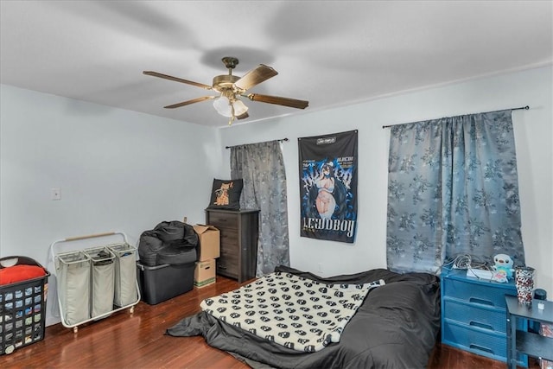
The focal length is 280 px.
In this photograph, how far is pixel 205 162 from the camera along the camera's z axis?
14.8 ft

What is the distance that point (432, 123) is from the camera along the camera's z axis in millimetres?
2752

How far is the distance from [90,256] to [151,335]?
1.09 metres

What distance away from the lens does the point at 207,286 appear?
3816 millimetres

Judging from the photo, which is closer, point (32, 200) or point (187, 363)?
point (187, 363)

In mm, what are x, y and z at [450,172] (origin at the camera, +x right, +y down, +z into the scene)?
(1627, -113, 2633)

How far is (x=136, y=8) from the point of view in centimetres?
152

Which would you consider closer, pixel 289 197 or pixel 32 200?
pixel 32 200

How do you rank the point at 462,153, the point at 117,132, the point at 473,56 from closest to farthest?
the point at 473,56, the point at 462,153, the point at 117,132

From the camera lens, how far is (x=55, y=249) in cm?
296

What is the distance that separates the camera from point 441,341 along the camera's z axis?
2.46m

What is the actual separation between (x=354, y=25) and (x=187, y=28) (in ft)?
3.30

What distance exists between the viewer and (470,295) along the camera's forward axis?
232 cm

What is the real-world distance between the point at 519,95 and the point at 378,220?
65.4 inches

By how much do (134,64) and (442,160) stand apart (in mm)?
2816

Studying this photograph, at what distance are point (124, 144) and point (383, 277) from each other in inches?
134

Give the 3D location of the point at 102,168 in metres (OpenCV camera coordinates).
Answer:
(-2.06, -0.19, 3.33)

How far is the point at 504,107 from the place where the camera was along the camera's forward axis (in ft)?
8.01

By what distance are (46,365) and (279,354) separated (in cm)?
180

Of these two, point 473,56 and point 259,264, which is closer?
point 473,56

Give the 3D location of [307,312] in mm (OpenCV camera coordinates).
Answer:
(284, 1186, 2613)

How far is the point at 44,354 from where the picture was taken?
2312 millimetres

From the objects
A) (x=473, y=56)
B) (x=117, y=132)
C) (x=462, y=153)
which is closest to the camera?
(x=473, y=56)
